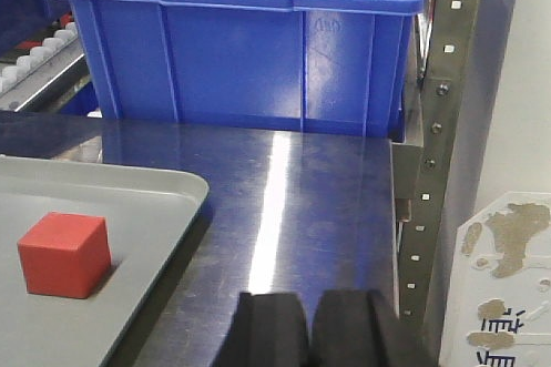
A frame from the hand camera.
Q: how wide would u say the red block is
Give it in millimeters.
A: 51
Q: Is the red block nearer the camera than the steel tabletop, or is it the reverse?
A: red block
